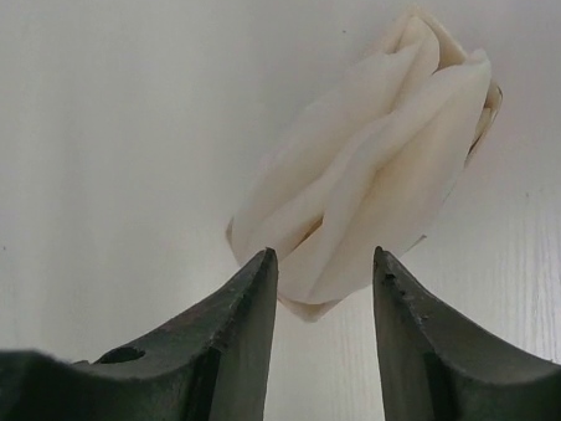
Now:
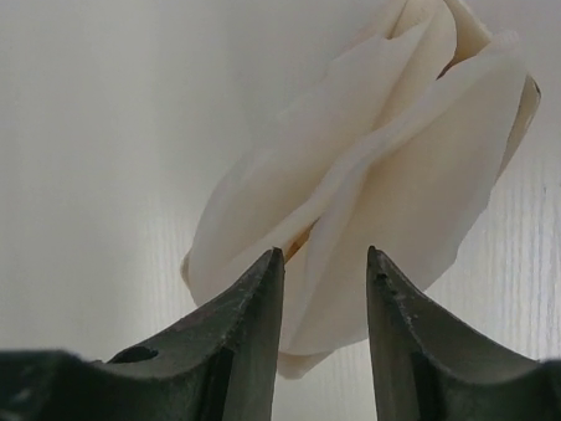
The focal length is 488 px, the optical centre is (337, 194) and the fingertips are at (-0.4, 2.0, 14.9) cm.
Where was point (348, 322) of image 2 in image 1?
[352, 276]
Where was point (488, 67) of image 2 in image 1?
[462, 75]
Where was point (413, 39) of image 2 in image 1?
[409, 55]
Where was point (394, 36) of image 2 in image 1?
[394, 52]
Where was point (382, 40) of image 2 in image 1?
[385, 54]
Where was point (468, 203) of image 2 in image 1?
[444, 182]
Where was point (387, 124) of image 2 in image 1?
[387, 115]
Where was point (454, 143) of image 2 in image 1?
[435, 136]
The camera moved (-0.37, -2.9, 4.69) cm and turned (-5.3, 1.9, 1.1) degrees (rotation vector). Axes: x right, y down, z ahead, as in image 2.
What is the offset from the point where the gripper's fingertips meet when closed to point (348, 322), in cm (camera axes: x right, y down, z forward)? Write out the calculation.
Match in image 1: (352, 276)
Lens distortion: small
With the camera's turn undone = (352, 276) rotated by (5.3, -1.9, -1.1) degrees = (337, 230)
Parallax in y = 230 − 322 = -92 px
Pixels from centre = 230 − 194 = 36 px
Depth = (focal length × move down − pixels from centre × move ahead) / parallax = (488 × (-2.9) − 36 × 4.69) / (-92) = (-1415.2 − 168.84) / (-92) = -1584.04 / (-92) = 17.2 cm
Right of the camera = (x − centre x) × depth / focal length = (348 − 337) × 17.2 / 488 = 0.4 cm
Down from the camera = (y − centre y) × depth / focal length = (322 − 194) × 17.2 / 488 = 4.5 cm
Offset = (right, down, depth) − fingertips = (0.4, 4.5, 17.2) − (-0.4, 2.0, 14.9) = (0.8, 2.5, 2.3) cm
Between the fingers? no
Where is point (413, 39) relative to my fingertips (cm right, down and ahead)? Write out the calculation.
Match in image 1: (409, 55)
Lens distortion: small
With the camera's turn undone = (409, 55) rotated by (5.3, -1.9, -1.1) degrees = (391, 4)
Parallax in y = 4 − 39 = -35 px
Pixels from centre = 4 − 194 = -190 px
Depth = (focal length × move down − pixels from centre × move ahead) / parallax = (488 × (-2.9) − (-190) × 4.69) / (-35) = (-1415.2 − (-891.1)) / (-35) = -524.1 / (-35) = 15.0 cm
Right of the camera = (x − centre x) × depth / focal length = (413 − 337) × 15.0 / 488 = 2.3 cm
Down from the camera = (y − centre y) × depth / focal length = (39 − 194) × 15.0 / 488 = -4.8 cm
Offset = (right, down, depth) − fingertips = (2.3, -4.8, 15.0) − (-0.4, 2.0, 14.9) = (2.7, -6.8, 0.1) cm
Between the fingers? no
